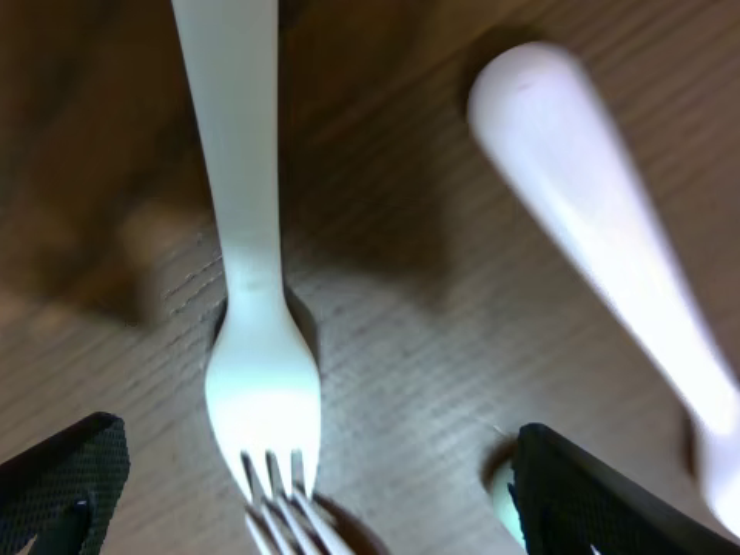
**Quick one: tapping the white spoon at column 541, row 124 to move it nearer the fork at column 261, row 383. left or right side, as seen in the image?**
right

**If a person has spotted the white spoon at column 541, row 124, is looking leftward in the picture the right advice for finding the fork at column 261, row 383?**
yes

